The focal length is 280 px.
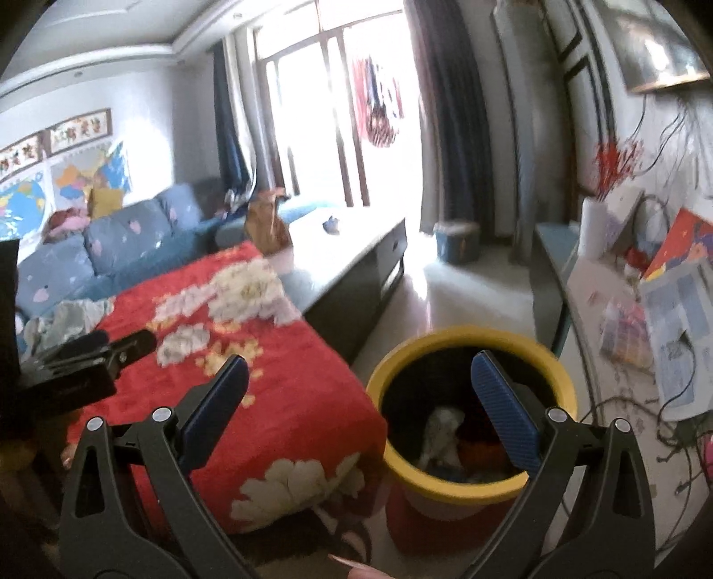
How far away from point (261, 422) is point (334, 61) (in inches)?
113.73

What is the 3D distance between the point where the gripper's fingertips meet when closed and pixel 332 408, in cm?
13.4

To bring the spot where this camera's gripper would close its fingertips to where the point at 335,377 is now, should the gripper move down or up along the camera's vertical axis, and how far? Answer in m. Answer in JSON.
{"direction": "down", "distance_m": 0.060}

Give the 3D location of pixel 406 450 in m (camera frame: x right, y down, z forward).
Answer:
(0.085, 0.285, 0.404)

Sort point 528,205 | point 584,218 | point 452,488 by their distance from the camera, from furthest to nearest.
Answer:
point 528,205, point 584,218, point 452,488

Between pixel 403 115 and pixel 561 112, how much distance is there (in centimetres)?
174.1

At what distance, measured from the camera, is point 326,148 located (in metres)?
2.540

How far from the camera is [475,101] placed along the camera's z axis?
1.500 meters

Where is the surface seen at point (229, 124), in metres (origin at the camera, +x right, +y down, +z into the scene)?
(-1.364, -1.711, 2.358)

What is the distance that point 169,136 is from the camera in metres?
2.467

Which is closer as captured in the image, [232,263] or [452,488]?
[452,488]

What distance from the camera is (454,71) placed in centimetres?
142.6

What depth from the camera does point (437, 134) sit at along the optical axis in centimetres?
171.4

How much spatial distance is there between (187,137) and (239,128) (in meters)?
1.030

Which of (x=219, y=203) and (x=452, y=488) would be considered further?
(x=219, y=203)

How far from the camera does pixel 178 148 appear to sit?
261.9cm

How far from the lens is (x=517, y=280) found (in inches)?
58.80

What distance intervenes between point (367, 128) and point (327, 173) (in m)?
0.738

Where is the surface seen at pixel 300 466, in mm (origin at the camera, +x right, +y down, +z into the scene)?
(-46, 150, 187)

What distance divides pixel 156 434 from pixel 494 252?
216.3 cm

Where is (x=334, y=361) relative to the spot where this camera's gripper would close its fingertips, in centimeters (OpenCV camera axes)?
(-2.6, 4.9, 16.7)

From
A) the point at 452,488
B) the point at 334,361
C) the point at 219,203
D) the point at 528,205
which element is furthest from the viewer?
the point at 219,203

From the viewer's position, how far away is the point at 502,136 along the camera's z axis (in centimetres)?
155.2

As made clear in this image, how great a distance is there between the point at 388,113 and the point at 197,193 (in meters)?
2.338

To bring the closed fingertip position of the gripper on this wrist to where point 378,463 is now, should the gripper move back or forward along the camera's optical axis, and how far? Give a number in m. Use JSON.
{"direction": "forward", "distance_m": 0.094}

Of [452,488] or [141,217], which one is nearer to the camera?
[452,488]

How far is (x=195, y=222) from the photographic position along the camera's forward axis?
8.696 feet
